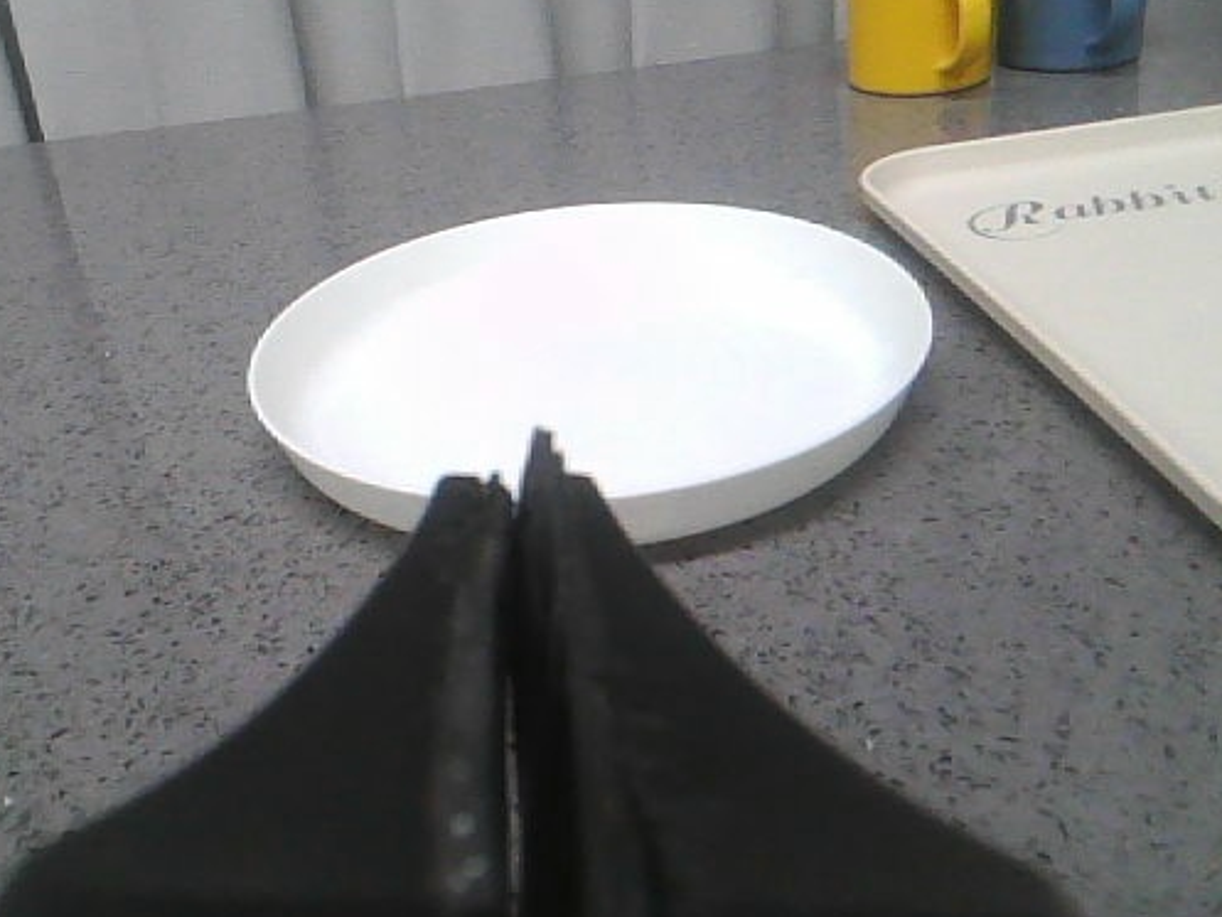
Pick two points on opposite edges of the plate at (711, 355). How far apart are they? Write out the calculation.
True span ≈ 17.5 cm
Edges: (249, 371), (915, 371)
Apparent span = 915 − 249 = 666 px
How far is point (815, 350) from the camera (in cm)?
34.8
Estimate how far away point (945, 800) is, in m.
0.20
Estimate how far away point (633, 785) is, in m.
0.07
